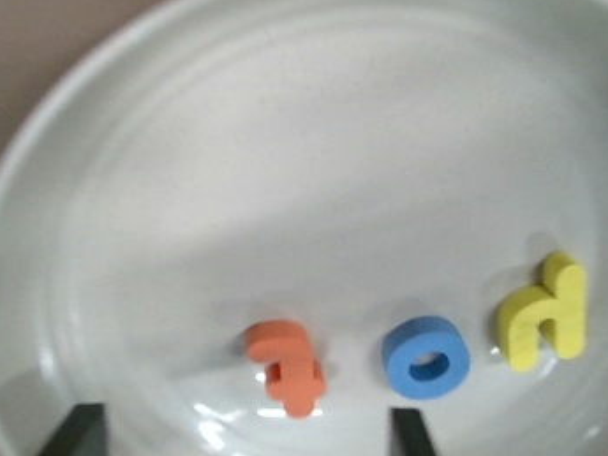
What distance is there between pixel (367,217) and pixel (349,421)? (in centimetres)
7.0
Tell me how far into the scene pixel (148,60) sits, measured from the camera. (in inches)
5.6
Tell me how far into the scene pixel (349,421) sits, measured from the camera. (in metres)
0.213
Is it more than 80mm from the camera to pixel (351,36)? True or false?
True.
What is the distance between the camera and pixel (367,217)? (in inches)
7.1
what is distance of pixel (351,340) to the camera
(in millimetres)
199
